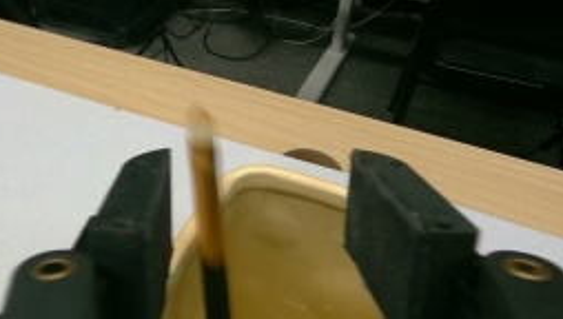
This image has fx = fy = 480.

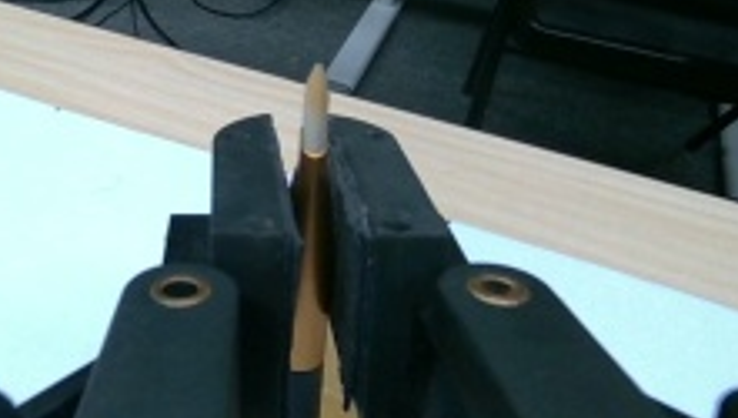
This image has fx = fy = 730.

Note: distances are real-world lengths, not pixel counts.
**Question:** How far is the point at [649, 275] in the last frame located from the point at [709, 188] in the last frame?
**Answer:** 1.20m

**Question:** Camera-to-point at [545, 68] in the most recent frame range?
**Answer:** 1.67m

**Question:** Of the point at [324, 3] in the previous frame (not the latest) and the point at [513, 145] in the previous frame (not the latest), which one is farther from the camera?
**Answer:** The point at [324, 3] in the previous frame (not the latest)

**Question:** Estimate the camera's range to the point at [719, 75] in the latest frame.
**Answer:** 0.95m

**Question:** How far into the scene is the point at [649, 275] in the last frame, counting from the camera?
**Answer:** 0.36m

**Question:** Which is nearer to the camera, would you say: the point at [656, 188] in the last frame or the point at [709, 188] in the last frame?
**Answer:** The point at [656, 188] in the last frame

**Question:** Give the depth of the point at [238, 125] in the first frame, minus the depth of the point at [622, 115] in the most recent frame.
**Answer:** -1.21m

